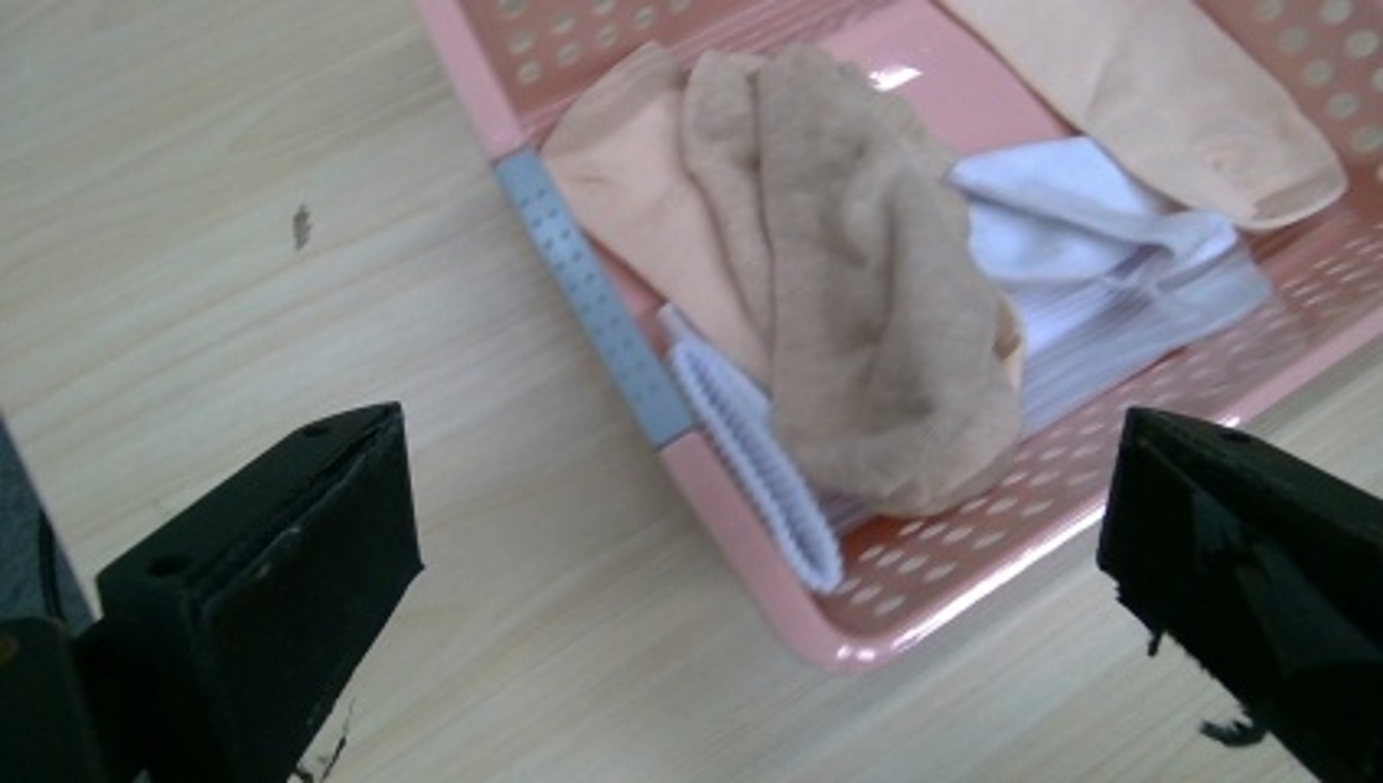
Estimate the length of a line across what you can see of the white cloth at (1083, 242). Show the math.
Actual span ≈ 9.0 cm
Edge pixels: (1030, 145), (1150, 362)
Span in pixels = sqrt((1150 - 1030)^2 + (362 - 145)^2) = 248 px
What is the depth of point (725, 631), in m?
0.235
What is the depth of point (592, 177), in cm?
24.9
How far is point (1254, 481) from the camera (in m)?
0.066
